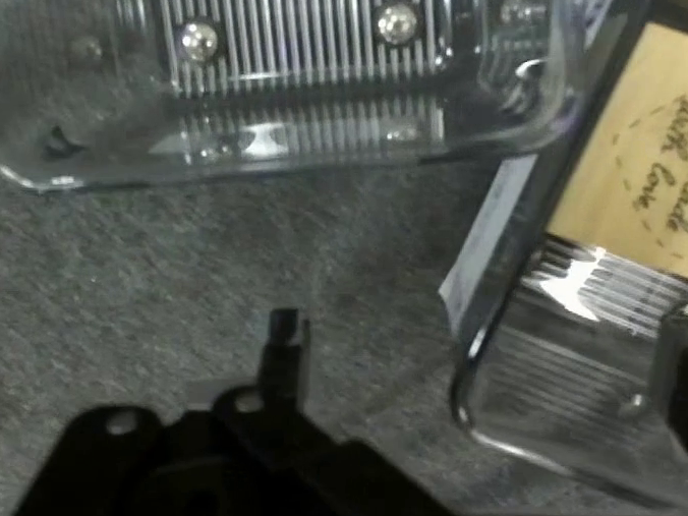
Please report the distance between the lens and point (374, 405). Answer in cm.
The depth is 23.1 centimetres.
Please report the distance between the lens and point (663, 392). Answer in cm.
The depth is 16.2 centimetres.
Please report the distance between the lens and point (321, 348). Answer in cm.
The depth is 22.5 centimetres.
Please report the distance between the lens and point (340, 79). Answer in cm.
The depth is 20.1 centimetres.
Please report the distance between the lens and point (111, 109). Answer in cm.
The depth is 20.5 centimetres.
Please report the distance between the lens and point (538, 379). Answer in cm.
The depth is 22.7 centimetres.
